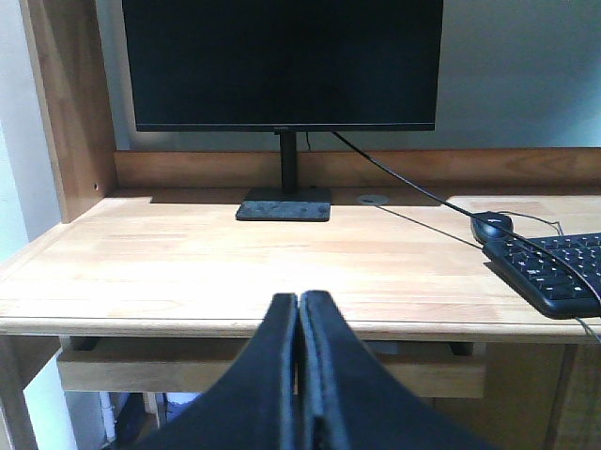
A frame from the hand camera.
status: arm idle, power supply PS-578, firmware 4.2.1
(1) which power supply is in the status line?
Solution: PS-578
(2) Please identify which of the monitor near (283, 66) and the spot at pixel (384, 325) is nearest the camera.
Solution: the spot at pixel (384, 325)
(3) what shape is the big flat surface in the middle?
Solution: It's rectangular.
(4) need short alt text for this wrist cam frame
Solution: A wooden desk with a switched-off monitor at the back and a black keyboard at the right edge.
(5) From where this photo was taken, how far away is the spot at pixel (258, 178) (centimeters)?
Solution: 103.4 centimeters
(6) how far apart the spot at pixel (384, 325) and the monitor near (283, 66)
In centimeters, please.
Solution: 49.3 centimeters
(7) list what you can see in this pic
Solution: A wooden desk, a monitor on a stand, a keyboard, a mouse, some cables and dark gripper fingers.
